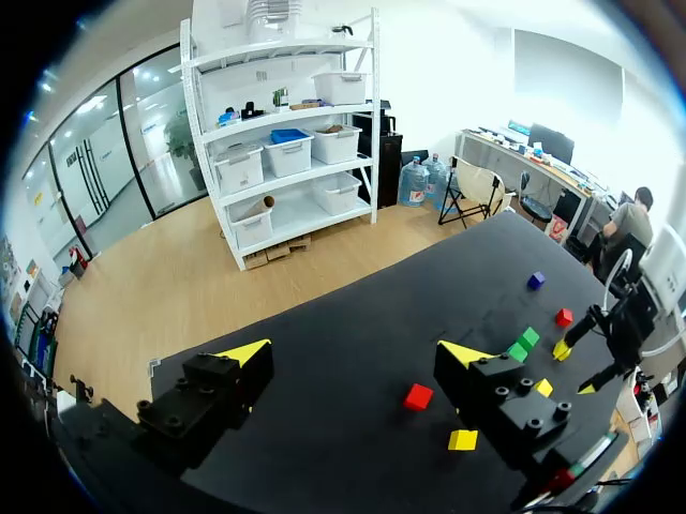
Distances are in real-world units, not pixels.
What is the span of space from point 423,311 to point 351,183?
1.418 m

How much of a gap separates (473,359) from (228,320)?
1398 mm

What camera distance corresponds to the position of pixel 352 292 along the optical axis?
43.5 cm

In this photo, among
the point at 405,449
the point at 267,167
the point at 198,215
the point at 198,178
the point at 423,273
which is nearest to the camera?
the point at 405,449

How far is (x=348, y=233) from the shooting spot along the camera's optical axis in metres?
1.763

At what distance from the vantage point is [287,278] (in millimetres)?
1428

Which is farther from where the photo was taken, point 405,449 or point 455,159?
point 455,159

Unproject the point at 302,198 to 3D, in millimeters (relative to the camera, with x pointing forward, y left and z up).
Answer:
(1863, 433, 545)

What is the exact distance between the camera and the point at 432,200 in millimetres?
2122

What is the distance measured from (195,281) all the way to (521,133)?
11.585 ft

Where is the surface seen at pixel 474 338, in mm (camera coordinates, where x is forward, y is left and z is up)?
(348, -219, -139)

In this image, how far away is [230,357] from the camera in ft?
0.262

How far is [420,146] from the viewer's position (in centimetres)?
210.9

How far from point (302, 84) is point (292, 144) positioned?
646mm

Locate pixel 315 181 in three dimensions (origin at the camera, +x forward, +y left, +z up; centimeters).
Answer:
(160.8, 28.1, 60.4)

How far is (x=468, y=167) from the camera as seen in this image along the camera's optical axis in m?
1.360

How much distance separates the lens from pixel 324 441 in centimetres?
23.7

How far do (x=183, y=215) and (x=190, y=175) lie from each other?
620 mm

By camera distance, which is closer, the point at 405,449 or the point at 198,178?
the point at 405,449

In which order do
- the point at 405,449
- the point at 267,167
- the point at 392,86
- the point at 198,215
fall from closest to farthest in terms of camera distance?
the point at 405,449, the point at 267,167, the point at 392,86, the point at 198,215

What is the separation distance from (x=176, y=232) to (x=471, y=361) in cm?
265.4

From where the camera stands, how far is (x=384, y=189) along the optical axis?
6.195 ft

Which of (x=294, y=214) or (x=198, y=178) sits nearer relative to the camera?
(x=294, y=214)
